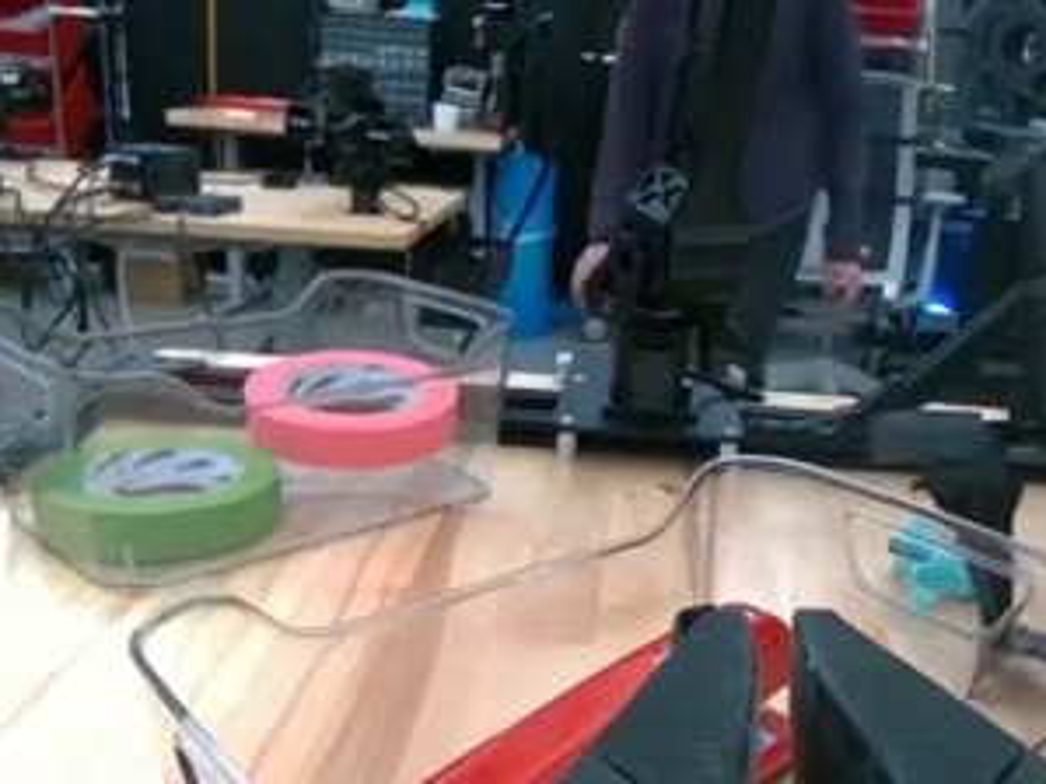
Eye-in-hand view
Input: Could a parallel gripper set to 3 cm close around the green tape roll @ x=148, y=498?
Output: No
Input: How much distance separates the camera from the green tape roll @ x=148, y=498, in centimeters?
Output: 54.6
